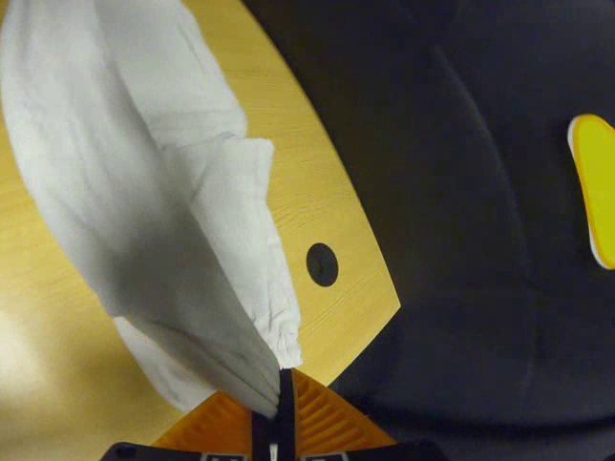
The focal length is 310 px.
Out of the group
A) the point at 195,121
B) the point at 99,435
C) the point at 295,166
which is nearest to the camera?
the point at 99,435

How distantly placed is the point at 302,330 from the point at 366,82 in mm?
343

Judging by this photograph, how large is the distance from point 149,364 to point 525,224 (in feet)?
1.219

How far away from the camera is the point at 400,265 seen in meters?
0.436

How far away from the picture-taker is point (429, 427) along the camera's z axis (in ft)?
1.118

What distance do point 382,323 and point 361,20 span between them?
1.510 feet

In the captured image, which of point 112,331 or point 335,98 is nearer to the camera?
point 112,331

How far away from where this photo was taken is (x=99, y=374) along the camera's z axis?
0.158 meters

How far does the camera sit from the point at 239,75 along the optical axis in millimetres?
356

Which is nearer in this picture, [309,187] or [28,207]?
[28,207]

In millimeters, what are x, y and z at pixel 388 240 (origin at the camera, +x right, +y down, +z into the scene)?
(120, 16, 440)

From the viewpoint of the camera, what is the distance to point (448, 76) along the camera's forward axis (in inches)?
10.15

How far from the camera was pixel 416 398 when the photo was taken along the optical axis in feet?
1.284

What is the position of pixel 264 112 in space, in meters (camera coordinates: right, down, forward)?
(-0.053, -0.176, 0.370)

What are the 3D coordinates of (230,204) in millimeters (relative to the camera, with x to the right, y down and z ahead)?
(-71, -28, 278)

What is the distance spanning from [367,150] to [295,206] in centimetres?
13.8

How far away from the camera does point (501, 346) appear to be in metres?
0.317

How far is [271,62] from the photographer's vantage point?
1.338 feet

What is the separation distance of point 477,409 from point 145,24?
0.730m

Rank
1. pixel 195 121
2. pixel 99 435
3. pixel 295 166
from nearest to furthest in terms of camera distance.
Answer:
pixel 99 435 → pixel 195 121 → pixel 295 166

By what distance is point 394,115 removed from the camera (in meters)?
0.336

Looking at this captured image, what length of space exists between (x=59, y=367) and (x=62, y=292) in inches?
2.50

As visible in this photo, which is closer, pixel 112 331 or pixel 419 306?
pixel 112 331
